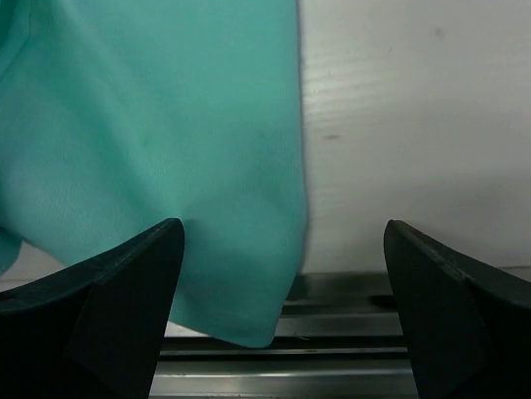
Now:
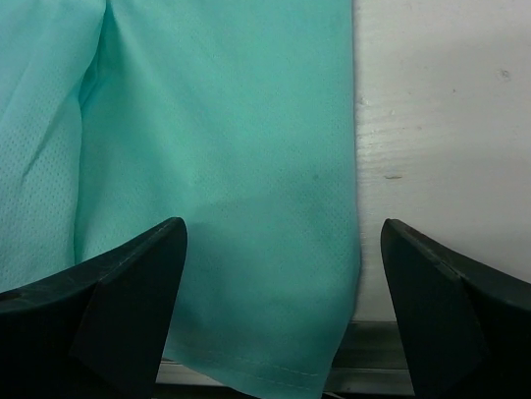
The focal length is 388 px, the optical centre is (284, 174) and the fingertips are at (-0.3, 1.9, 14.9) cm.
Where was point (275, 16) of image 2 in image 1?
out of view
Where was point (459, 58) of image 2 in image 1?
[396, 15]
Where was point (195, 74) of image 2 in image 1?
[135, 30]
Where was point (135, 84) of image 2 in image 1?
[71, 40]
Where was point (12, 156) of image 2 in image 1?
out of view
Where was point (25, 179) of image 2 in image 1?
out of view
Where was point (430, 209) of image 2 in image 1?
[367, 167]
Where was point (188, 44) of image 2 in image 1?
out of view
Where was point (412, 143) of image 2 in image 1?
[350, 103]
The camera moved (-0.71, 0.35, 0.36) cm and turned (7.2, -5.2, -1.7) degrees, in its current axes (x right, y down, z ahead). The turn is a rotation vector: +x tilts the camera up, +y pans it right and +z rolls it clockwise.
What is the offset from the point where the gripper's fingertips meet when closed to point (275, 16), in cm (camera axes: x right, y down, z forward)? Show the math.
In image 1: out of view, so can't triangulate
Depth: about 16.8 cm
Right of the camera = (x - centre x) * depth / focal length = (275 - 284) * 16.8 / 388 = -0.4 cm
Down from the camera = (y - centre y) * depth / focal length = (16 - 174) * 16.8 / 388 = -6.8 cm
Offset = (right, down, depth) - fingertips = (-0.4, -6.8, 16.8) - (-0.3, 1.9, 14.9) = (-0.1, -8.7, 1.9) cm
Would closing now pinch that exact spot? no
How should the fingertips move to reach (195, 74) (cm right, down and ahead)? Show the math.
In image 1: (135, 30)
Lens distortion: small
With the camera's turn undone = (135, 30) rotated by (-7.2, 5.2, 1.7) degrees = (182, 83)
Disparity in x = 182 - 195 = -13 px
Pixels from centre = 182 - 284 = -102 px
Depth = (focal length * move right - pixels from centre * move ahead) / disparity = (388 * (-0.71) - (-102) * 0.36) / (-13) = (-275.48 - (-36.72)) / (-13) = -238.76 / (-13) = 18.4 cm
Right of the camera = (x - centre x) * depth / focal length = (195 - 284) * 18.4 / 388 = -4.2 cm
Down from the camera = (y - centre y) * depth / focal length = (74 - 174) * 18.4 / 388 = -4.7 cm
Offset = (right, down, depth) - fingertips = (-4.2, -4.7, 18.4) - (-0.3, 1.9, 14.9) = (-3.9, -6.6, 3.5) cm
Would closing now pinch that exact spot? no
